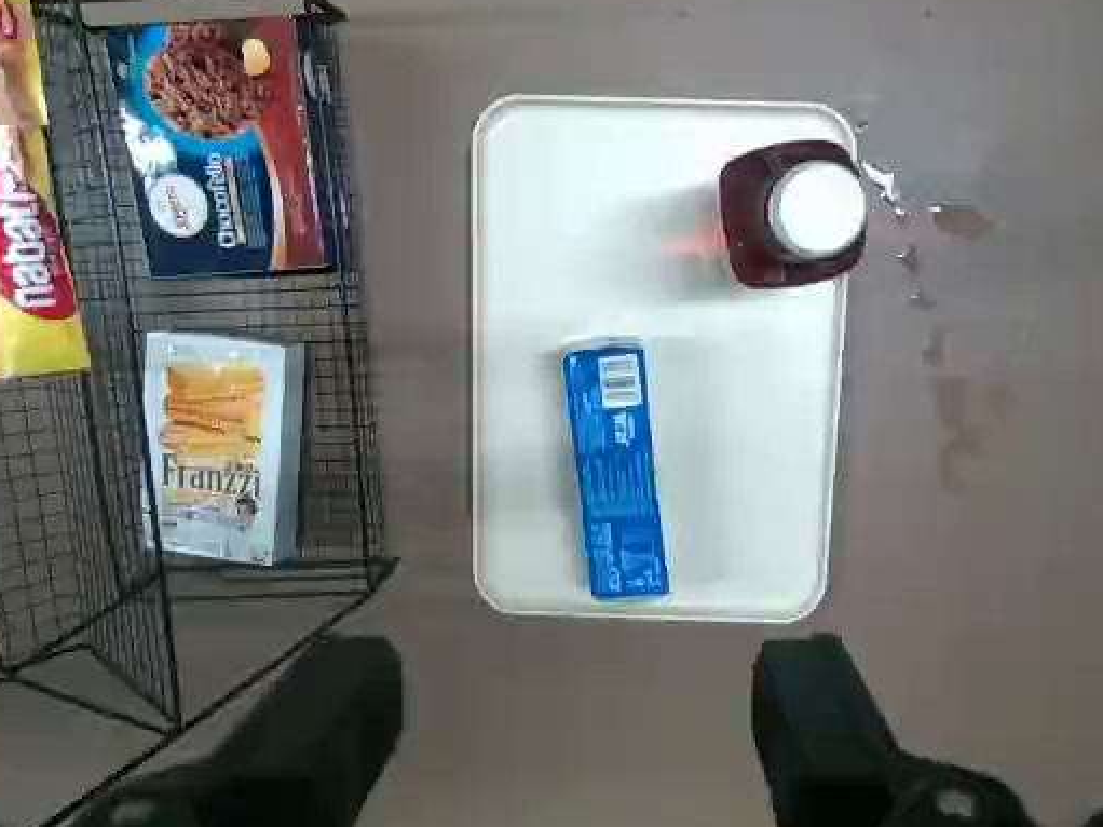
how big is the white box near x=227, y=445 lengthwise 15.8 centimetres
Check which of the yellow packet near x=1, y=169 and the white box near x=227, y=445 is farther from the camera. the white box
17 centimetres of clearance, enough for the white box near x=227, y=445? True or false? true
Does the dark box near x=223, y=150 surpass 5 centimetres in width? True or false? true
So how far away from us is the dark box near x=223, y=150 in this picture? 52.9 centimetres
